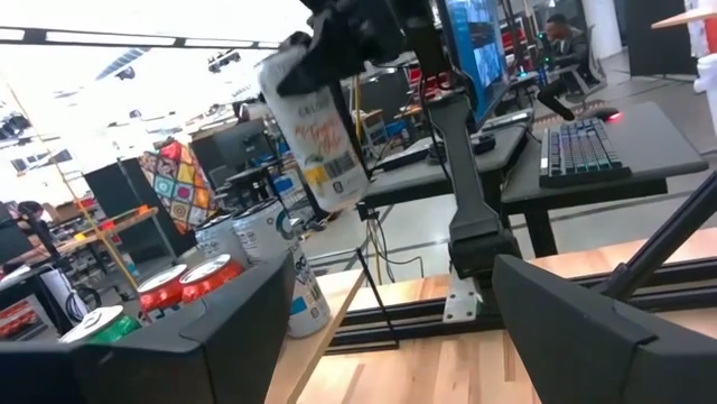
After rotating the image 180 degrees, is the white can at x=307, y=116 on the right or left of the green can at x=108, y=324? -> left
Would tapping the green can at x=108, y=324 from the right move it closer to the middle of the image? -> no
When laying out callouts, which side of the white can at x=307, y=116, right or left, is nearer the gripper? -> right
